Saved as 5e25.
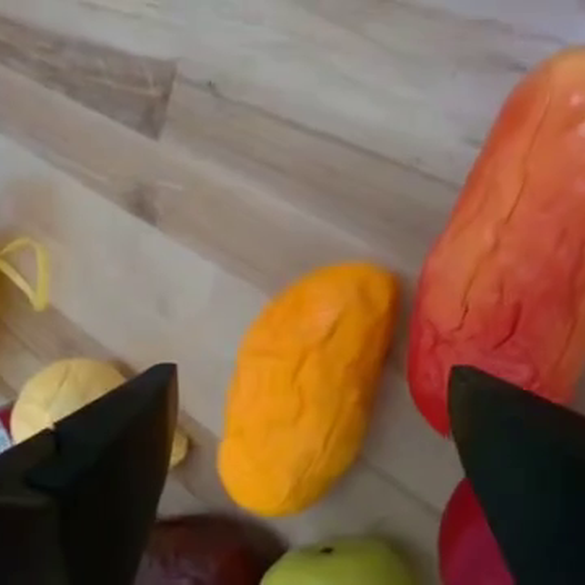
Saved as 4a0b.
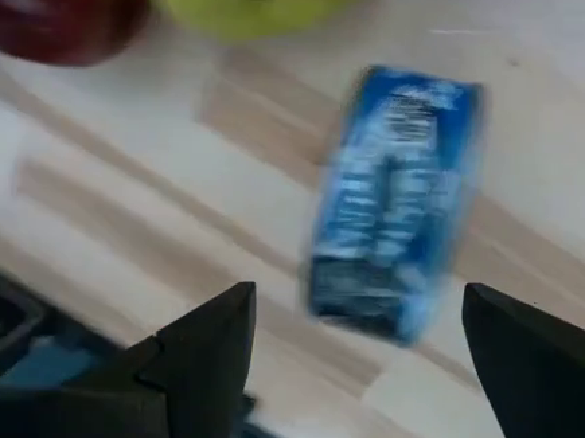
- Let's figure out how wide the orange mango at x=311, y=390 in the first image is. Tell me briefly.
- Maybe 53 millimetres.
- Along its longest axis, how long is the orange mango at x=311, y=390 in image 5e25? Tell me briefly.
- 104 millimetres end to end.
